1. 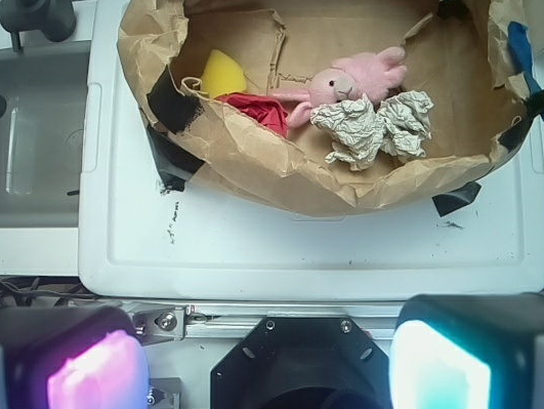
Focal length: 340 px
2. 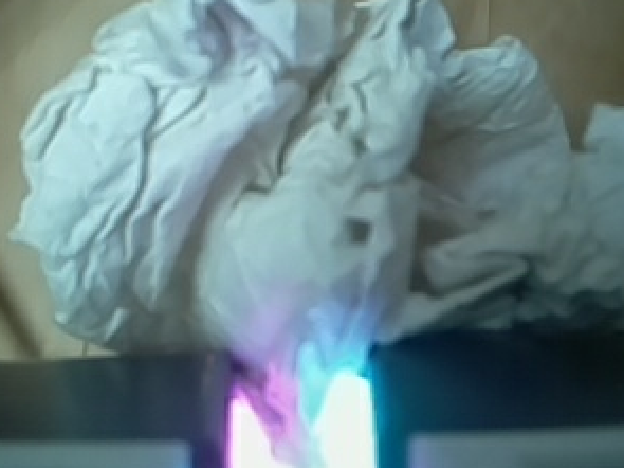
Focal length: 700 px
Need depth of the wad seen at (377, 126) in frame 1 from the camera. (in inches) 10.1 in
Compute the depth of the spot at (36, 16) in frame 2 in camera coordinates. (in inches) 6.1 in
